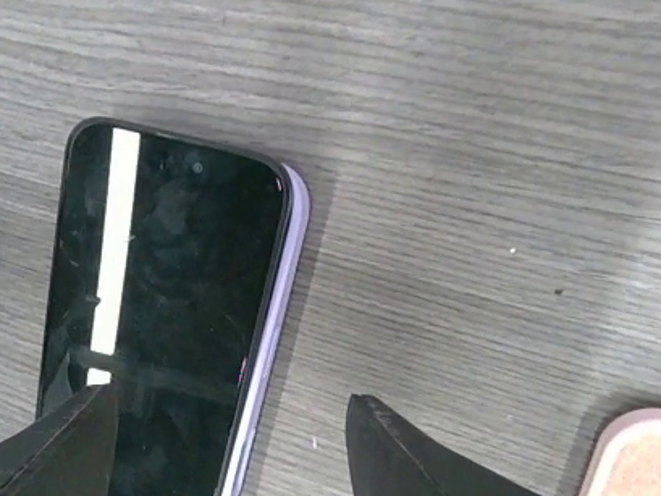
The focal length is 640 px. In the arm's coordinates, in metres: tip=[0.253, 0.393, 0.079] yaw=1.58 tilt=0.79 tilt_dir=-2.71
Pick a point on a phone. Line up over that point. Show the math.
Phone: pixel (178, 239)
Going straight down, the gripper lands at: (302, 359)
Error right in the picture ≈ -0.035 m
Error up in the picture ≈ 0.038 m
Picture right, in the arm's axes = (cos(yaw), sin(yaw)) = (cos(1.58), sin(1.58)) = (-0.009, 1.000)
Picture up, in the arm's axes = (-sin(yaw), cos(yaw)) = (-1.000, -0.009)
Move = error right · picture right + error up · picture up = -0.035 · (-0.009, 1.000) + 0.038 · (-1.000, -0.009) = (-0.038, -0.035) m
Target = tip + move = (0.253, 0.393) + (-0.038, -0.035) = (0.215, 0.358) m
Length of the move = √((-0.038)² + (-0.035)²) = 0.052 m
Lined up to begin with (within 0.02 m)? 0.052 ≥ 0.02, so no
